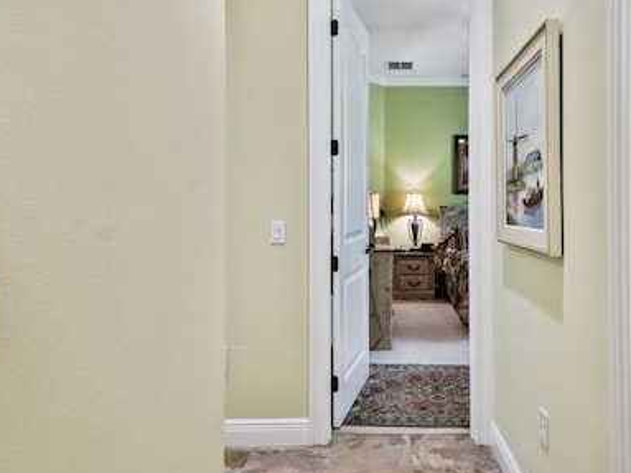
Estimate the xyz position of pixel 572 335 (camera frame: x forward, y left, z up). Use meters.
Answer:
(1.41, -0.75, -0.29)

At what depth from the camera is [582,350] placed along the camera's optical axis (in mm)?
1342

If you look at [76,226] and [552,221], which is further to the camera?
[552,221]

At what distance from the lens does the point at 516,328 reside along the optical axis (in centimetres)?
201

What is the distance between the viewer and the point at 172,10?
988 mm

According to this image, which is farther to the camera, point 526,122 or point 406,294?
point 406,294

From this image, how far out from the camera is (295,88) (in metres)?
2.54

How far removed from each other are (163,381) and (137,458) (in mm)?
134

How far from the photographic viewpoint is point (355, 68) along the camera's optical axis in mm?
3063

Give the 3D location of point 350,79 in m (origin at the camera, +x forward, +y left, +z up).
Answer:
(2.93, -0.21, 0.91)

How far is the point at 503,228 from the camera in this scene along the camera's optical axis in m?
2.08

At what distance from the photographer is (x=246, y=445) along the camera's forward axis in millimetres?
2623

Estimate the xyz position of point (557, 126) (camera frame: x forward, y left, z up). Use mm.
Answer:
(1492, -757, 344)

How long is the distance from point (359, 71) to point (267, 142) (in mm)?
1011

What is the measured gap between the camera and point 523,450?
192 cm

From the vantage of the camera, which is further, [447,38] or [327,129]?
[447,38]

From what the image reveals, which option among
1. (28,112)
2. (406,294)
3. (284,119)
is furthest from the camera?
(406,294)

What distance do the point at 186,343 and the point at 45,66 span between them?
0.61 metres

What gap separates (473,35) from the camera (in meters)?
2.43

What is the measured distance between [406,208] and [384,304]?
8.73 feet

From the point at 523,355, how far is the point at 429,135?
16.4ft

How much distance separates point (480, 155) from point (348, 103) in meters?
0.86

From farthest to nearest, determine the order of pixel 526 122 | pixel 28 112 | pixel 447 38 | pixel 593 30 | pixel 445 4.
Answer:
pixel 447 38
pixel 445 4
pixel 526 122
pixel 593 30
pixel 28 112
